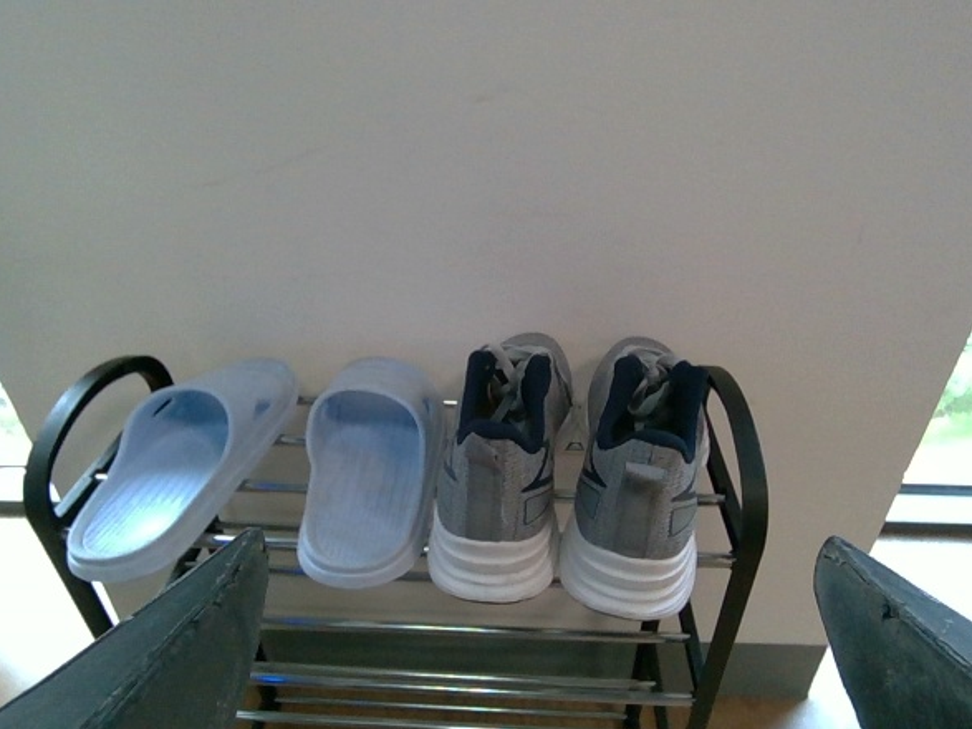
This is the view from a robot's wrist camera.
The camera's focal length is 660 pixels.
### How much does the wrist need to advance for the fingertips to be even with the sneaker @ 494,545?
The forward distance from the fingertips along the gripper's axis to the sneaker @ 494,545 is 236 mm.

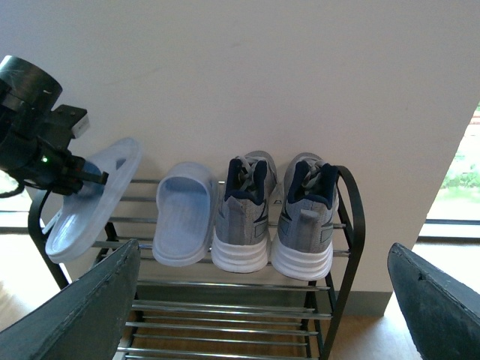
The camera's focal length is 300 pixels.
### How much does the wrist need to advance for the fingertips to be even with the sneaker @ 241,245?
The forward distance from the fingertips along the gripper's axis to the sneaker @ 241,245 is 233 mm.

